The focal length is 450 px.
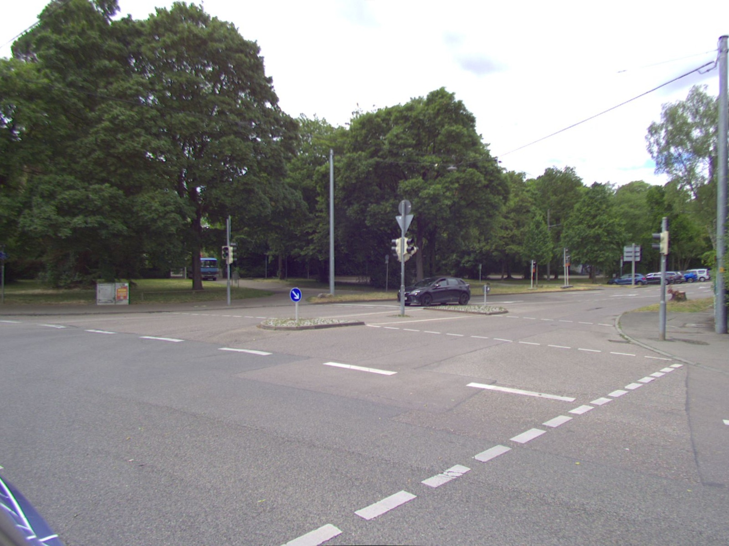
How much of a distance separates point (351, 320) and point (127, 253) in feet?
80.2

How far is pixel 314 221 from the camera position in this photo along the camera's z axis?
131 feet

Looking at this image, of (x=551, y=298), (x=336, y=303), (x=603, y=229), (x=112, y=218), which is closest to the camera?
(x=112, y=218)

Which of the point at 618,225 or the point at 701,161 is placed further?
the point at 618,225

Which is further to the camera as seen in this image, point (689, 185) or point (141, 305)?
point (689, 185)

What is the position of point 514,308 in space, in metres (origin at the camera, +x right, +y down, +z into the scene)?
(7.29, 1.69, 21.94)

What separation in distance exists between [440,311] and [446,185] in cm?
1056

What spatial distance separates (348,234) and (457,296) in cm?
1343

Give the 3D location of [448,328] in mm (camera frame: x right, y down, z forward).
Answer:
(2582, 1651, 13908)

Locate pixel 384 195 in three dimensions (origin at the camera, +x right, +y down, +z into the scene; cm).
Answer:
(138, -518, 3134)

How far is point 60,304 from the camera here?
23.0 m

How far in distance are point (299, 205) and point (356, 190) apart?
13.1ft

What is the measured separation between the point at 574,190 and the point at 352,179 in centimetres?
4178

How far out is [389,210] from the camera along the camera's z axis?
96.6 feet

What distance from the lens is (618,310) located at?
2187cm

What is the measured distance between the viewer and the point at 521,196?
52.5m

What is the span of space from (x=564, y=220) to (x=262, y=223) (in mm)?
45217

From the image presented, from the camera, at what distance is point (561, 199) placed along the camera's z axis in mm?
59877

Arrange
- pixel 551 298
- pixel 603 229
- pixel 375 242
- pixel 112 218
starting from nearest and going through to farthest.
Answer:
pixel 112 218
pixel 551 298
pixel 375 242
pixel 603 229

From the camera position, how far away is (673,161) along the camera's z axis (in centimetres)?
2922

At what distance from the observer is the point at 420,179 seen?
89.8 feet

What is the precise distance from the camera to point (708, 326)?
15494 mm

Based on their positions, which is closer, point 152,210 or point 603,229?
point 152,210
